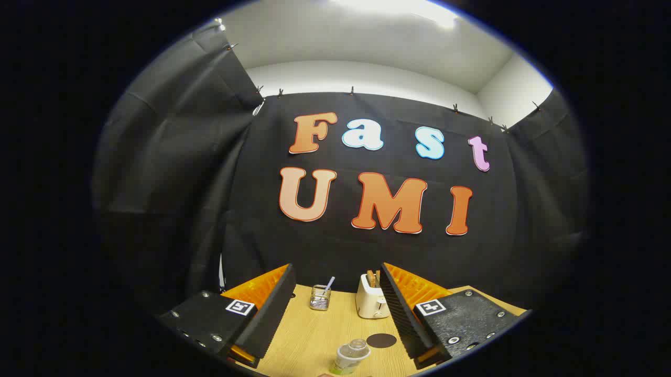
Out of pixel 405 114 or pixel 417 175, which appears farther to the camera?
pixel 405 114

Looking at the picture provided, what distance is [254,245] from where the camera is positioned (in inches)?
28.75

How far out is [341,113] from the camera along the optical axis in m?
0.892

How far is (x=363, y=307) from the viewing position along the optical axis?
427mm

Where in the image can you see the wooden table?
[309, 335]

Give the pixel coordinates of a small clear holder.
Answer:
(320, 297)

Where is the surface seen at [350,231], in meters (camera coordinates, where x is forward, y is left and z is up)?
(0.702, -0.043, -0.171)

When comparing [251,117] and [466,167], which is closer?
[466,167]

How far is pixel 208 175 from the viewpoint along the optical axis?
0.656m

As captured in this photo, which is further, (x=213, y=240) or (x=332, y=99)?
(x=332, y=99)

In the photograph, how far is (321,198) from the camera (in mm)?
742

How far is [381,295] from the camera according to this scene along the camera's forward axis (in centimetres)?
42.5

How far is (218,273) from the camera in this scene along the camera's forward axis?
0.652 m

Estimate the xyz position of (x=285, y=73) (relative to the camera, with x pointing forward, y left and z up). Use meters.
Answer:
(1.310, 0.584, 1.494)

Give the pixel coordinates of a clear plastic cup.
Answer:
(352, 356)

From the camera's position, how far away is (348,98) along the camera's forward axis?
3.084 ft

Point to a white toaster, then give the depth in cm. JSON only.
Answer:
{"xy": [371, 303], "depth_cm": 41.7}

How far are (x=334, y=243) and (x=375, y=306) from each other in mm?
353

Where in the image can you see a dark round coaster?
[381, 340]

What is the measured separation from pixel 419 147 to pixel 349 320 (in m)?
0.916

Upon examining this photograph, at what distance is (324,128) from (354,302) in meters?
0.954

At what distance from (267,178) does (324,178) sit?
296mm
